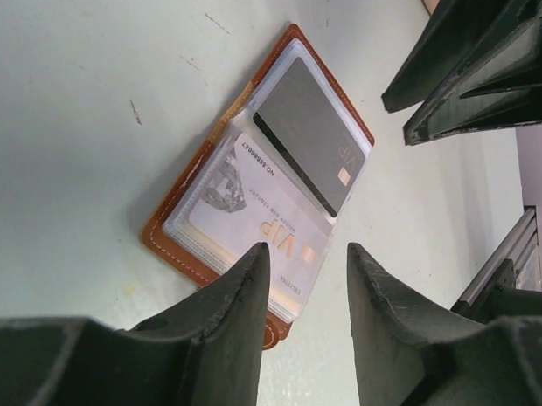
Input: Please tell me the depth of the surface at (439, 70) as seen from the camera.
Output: 0.214 m
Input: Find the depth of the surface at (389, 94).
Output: 0.222 m
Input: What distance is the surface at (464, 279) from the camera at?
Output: 0.413 m
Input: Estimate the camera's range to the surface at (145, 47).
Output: 0.169 m
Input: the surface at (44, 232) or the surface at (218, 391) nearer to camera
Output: the surface at (218, 391)
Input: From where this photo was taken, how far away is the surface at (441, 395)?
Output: 0.047 m
